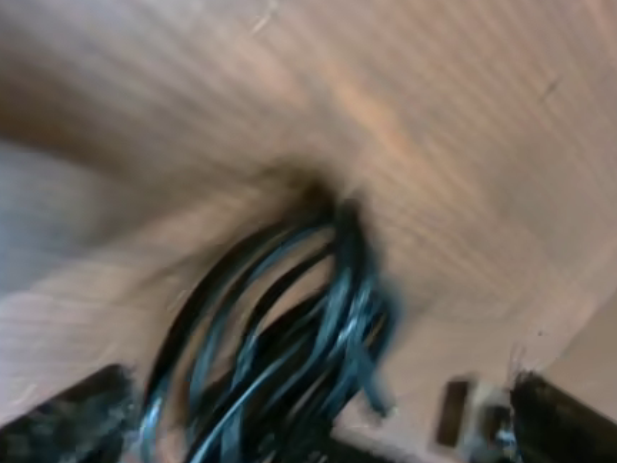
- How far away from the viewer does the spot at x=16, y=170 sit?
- The camera is 104 mm from the spot at x=16, y=170.
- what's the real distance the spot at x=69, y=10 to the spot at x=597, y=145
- approx 336 mm
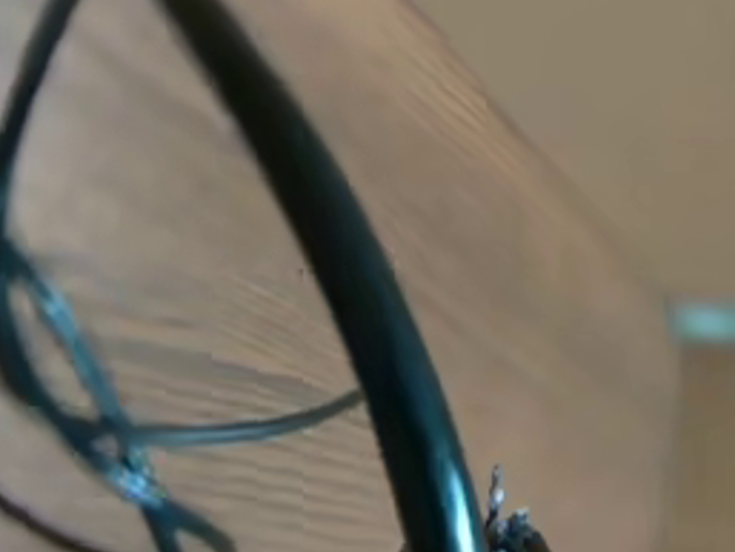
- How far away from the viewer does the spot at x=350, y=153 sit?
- The camera is 554 mm from the spot at x=350, y=153.
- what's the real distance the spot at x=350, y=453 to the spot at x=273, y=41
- approx 240 mm
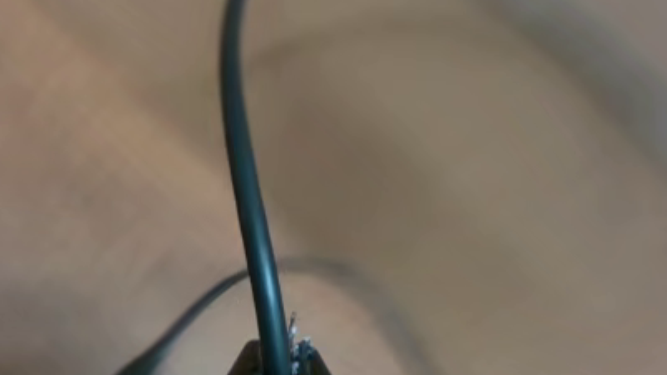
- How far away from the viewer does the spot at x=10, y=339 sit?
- The camera is 215 mm from the spot at x=10, y=339.
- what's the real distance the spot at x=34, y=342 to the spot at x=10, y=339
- approx 9 mm
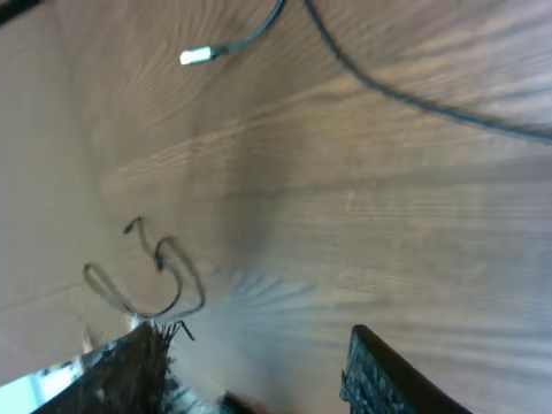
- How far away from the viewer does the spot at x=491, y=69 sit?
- The camera is 192 mm from the spot at x=491, y=69.
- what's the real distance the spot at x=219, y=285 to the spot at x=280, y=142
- approx 237 mm
